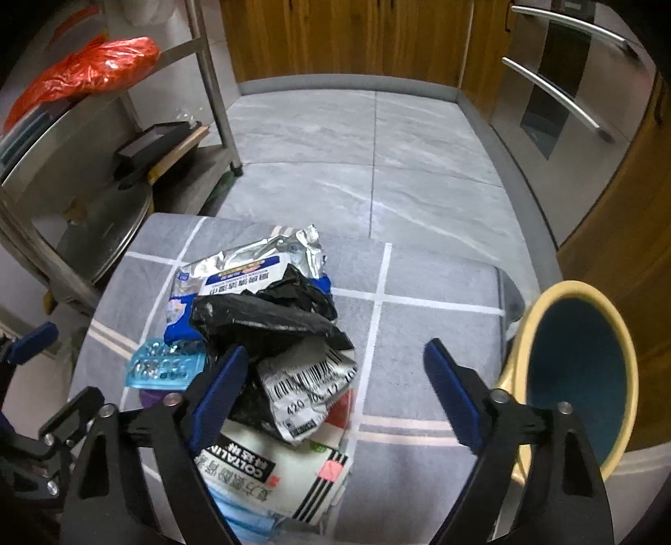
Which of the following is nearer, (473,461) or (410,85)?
(473,461)

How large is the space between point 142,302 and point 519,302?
1.637 ft

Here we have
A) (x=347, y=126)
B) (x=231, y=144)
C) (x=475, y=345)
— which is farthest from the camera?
(x=347, y=126)

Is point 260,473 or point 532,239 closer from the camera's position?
point 260,473

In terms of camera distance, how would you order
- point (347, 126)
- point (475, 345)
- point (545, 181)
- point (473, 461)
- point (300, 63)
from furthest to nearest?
point (300, 63), point (347, 126), point (545, 181), point (475, 345), point (473, 461)

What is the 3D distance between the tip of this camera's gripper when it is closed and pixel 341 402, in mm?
84

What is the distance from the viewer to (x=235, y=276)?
9.03 inches

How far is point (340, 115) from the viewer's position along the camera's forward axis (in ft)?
3.030

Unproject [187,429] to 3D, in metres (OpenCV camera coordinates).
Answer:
(-0.043, 0.044, 0.056)

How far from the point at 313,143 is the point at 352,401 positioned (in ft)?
2.739

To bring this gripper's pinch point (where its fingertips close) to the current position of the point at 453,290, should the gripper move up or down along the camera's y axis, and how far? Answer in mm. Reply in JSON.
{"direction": "up", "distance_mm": 23}

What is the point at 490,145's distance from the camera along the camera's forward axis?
75.6 cm

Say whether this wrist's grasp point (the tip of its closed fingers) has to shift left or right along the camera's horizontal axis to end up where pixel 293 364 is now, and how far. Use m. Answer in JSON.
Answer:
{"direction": "left", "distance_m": 0.024}

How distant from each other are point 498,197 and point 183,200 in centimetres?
87.9

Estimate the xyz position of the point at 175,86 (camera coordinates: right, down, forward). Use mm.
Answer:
(-634, -754, 656)

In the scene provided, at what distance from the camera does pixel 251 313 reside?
115 millimetres

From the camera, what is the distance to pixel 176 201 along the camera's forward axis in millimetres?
517

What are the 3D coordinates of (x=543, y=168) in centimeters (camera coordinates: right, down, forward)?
(52.3, -27.6, 45.2)

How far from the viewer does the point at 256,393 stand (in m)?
0.136

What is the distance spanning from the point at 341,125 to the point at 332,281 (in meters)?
0.843

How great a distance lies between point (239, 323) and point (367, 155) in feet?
2.539

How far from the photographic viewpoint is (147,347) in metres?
0.216

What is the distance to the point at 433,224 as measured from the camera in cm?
60.1

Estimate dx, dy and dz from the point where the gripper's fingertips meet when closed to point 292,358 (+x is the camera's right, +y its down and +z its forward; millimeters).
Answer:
(-25, 7, 5)

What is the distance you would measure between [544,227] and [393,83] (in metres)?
1.060

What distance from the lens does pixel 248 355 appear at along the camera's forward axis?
0.435 feet

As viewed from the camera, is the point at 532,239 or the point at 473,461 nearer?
the point at 473,461
